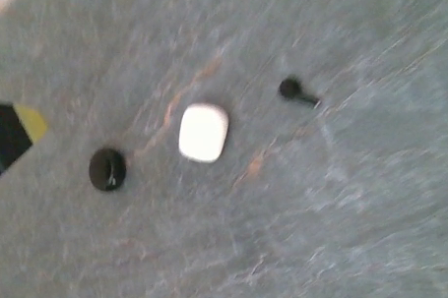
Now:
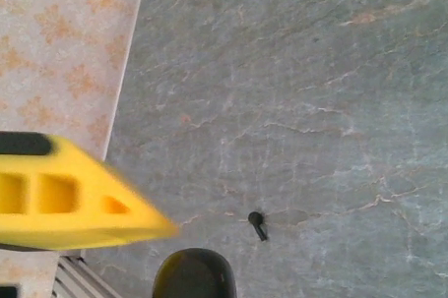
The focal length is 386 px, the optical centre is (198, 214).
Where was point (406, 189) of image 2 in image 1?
[191, 292]
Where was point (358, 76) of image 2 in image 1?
[135, 208]
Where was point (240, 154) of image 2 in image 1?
[85, 295]
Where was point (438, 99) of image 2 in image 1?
[185, 214]
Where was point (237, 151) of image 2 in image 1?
[82, 292]
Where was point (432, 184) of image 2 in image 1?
[204, 283]
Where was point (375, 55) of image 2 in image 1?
[140, 190]
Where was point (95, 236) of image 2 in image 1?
moved
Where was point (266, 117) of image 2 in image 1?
[92, 257]
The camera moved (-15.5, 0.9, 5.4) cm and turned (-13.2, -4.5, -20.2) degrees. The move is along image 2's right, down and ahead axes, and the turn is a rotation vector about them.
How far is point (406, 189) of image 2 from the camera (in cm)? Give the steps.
In image 1: (191, 292)
Lens distortion: small
Without the rotation = (191, 292) rotated by (13.2, 4.5, 20.2) degrees = (210, 202)
Parallax in x = 210 − 406 = -196 px
Pixels from centre = 210 − 198 = 12 px
Depth = (focal length × move right − pixels from centre × move ahead) / parallax = (386 × (-15.5) − 12 × 5.4) / (-196) = (-5983 − 64.8) / (-196) = -6047.8 / (-196) = 30.9 cm
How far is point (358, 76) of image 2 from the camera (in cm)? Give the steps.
In image 1: (135, 208)
Lens distortion: small
Without the rotation = (135, 208) rotated by (13.2, 4.5, 20.2) degrees = (186, 102)
Parallax in x = 186 − 358 = -172 px
Pixels from centre = 186 − 198 = -12 px
Depth = (focal length × move right − pixels from centre × move ahead) / parallax = (386 × (-15.5) − (-12) × 5.4) / (-172) = (-5983 − (-64.8)) / (-172) = -5918.2 / (-172) = 34.4 cm
